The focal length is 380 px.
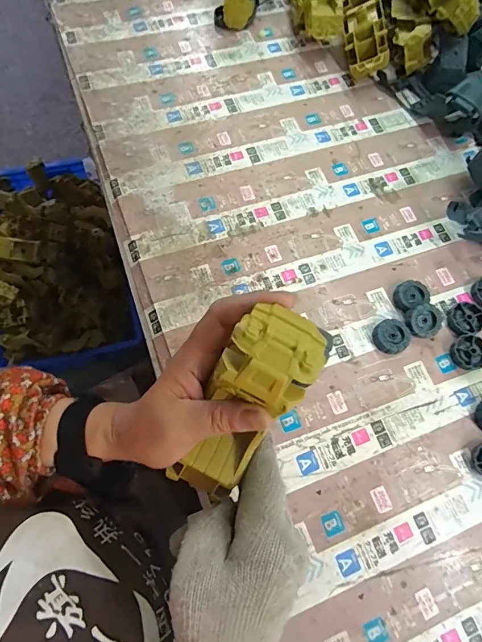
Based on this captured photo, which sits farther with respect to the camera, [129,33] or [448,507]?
[129,33]

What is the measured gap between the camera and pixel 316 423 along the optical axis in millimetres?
395

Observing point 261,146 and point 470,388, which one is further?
point 261,146

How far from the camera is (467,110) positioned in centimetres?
49.5

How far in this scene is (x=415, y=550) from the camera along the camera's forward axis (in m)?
0.366

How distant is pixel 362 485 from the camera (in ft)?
1.247

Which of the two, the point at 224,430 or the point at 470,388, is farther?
the point at 470,388

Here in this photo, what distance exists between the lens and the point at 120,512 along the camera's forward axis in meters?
0.374

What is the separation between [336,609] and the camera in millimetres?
347

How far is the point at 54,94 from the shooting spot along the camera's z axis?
143.4cm

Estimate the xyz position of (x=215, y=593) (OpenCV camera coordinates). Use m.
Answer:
(-0.015, 0.158, 0.218)

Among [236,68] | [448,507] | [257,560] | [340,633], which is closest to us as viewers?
[257,560]

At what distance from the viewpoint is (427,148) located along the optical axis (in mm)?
537

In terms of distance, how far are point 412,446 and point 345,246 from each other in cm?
24.3

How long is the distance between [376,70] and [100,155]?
426 mm

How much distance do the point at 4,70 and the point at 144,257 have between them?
1707 millimetres

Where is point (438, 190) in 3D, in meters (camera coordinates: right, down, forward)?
(0.267, -0.177, 0.508)

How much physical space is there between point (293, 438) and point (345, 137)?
0.421 m

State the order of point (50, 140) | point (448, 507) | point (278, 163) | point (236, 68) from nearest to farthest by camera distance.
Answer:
point (448, 507), point (278, 163), point (236, 68), point (50, 140)

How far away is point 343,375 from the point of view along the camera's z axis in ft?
1.358

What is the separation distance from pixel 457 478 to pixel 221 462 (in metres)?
0.271

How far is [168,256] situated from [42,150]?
1278 millimetres

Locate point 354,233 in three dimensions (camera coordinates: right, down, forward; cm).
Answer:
(14.5, -11.1, 47.8)
